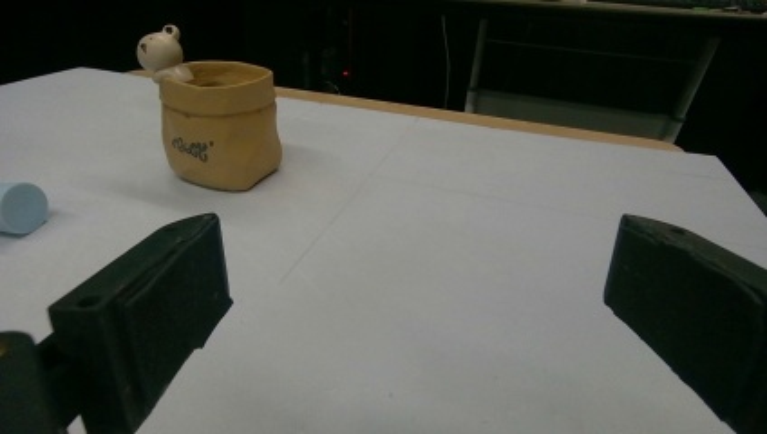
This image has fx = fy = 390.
Operator: How wide is the tan pot at pixel (219, 127) from the gripper's point of view?
1) 15 cm 2) 8 cm
Robot: 2)
Operator: How far off is the blue handle at pixel (20, 208) from whoever took this picture?
1) 4 cm 2) 8 cm 3) 13 cm 4) 23 cm
Robot: 4)
